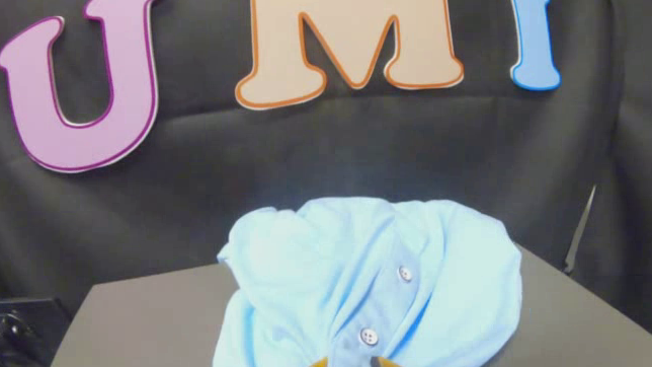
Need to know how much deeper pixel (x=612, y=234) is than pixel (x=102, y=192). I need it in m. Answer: 0.312 meters.
